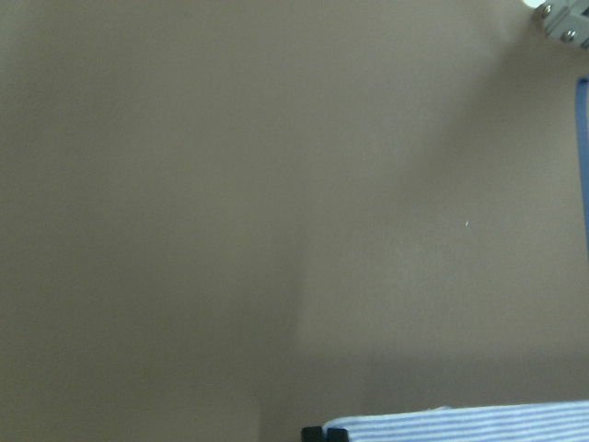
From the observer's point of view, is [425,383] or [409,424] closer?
[409,424]

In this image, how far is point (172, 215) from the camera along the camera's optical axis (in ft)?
0.698

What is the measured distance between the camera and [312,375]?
19.8 centimetres

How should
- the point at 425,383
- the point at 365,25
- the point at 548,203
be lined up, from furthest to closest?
the point at 365,25 > the point at 548,203 > the point at 425,383

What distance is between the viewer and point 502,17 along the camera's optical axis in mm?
327

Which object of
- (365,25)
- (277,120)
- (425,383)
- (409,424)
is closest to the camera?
(409,424)

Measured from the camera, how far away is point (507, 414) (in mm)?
195

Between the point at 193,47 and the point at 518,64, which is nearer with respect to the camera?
the point at 193,47

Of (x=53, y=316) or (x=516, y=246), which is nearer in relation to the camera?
(x=53, y=316)

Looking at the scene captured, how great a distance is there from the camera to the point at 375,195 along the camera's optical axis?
9.59 inches

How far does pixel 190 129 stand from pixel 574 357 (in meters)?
0.243

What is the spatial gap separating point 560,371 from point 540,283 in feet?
0.159

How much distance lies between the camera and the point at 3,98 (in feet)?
0.706

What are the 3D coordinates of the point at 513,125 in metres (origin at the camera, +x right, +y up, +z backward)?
(0.148, 0.066, -0.289)

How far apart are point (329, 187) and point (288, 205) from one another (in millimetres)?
27

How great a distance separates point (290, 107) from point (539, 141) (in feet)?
0.566

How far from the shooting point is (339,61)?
0.275 meters

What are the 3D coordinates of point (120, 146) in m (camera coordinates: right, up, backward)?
(-0.090, 0.039, -0.220)

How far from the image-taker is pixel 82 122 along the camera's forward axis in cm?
22.0

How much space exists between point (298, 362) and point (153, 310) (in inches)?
2.78

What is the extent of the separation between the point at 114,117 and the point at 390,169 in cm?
15.6

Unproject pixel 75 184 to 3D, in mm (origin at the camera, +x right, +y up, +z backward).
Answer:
(-106, 19, -207)

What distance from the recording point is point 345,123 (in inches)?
10.16
